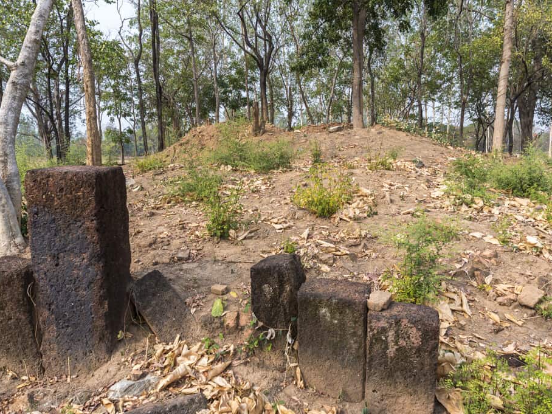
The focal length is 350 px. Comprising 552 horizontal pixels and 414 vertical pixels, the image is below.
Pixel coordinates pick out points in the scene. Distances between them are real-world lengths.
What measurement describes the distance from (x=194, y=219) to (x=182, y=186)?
3.40 ft

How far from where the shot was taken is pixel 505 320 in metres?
3.09

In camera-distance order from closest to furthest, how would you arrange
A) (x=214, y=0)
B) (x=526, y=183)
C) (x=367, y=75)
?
(x=526, y=183) → (x=214, y=0) → (x=367, y=75)

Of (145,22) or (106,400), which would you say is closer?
(106,400)

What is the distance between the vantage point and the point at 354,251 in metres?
4.02

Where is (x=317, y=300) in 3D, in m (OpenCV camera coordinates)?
(0.28, 0.62, 2.32)

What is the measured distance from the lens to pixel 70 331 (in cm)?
275

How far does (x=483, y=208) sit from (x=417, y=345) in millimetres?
3771

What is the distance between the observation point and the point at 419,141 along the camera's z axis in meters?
9.81

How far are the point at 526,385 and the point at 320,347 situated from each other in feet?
4.31

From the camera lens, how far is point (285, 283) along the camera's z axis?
8.49 feet

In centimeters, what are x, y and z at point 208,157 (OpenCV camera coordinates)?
(-149, -111, 785)

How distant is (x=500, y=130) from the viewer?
966 centimetres

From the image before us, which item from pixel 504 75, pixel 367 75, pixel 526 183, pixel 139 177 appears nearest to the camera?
pixel 526 183

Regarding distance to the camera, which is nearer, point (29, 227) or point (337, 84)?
point (29, 227)

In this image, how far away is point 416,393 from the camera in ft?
7.14

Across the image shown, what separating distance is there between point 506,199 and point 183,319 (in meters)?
5.22

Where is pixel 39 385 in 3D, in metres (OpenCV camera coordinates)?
(-1.85, 1.39, 2.79)

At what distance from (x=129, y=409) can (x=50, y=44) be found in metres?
16.7

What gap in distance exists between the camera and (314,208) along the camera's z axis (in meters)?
4.84

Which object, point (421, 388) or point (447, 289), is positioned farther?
point (447, 289)

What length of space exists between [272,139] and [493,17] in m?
12.4

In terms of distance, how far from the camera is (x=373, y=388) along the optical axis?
227 cm
